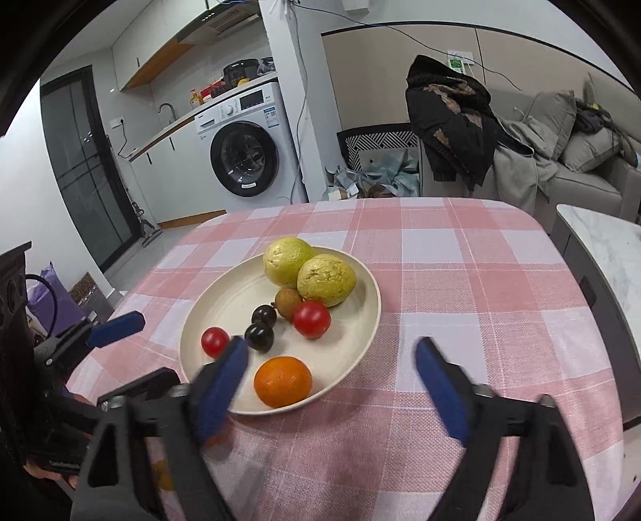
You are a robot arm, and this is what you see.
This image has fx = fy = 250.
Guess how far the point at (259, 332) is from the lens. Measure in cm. about 19.9 cm
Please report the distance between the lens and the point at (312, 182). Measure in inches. about 52.7 in
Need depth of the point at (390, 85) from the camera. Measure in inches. about 49.9 in
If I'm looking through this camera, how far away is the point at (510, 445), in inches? about 4.0 in
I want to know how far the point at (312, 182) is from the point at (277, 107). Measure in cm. about 49.2 cm
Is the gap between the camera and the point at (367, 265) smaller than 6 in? no
